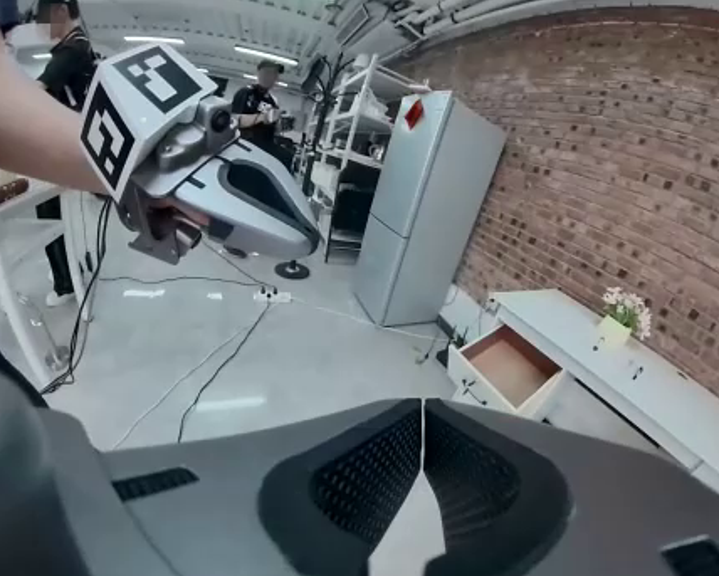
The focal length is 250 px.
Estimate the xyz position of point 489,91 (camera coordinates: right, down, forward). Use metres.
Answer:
(0.931, -1.554, 1.484)

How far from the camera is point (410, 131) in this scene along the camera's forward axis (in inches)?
54.56

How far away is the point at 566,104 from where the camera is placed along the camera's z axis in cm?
95.3

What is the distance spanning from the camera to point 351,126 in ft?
7.16

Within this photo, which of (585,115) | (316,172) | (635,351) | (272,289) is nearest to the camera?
(635,351)

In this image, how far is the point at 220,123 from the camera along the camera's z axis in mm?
170

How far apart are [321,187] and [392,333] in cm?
201.7

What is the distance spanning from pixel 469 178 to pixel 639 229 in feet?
3.32

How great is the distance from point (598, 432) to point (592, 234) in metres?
1.03

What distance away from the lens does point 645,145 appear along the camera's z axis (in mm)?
605

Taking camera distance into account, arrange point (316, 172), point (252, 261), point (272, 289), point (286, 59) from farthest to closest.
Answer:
point (286, 59) → point (316, 172) → point (252, 261) → point (272, 289)

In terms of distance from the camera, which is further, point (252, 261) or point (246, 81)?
point (246, 81)

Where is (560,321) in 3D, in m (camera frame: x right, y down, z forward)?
(0.726, 0.136, 0.744)

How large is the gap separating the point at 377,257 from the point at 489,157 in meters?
1.02

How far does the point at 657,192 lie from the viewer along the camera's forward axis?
0.60 m

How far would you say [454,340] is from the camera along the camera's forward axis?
1752mm

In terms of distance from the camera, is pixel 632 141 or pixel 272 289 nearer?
pixel 632 141

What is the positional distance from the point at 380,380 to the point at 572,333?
99.2 centimetres

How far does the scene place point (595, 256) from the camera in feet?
3.00

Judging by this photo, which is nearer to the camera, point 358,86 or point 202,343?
point 202,343

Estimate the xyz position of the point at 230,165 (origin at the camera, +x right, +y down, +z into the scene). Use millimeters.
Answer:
(-105, -94, 189)

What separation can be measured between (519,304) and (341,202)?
6.655 feet

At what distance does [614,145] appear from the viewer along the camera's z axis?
2.477 ft
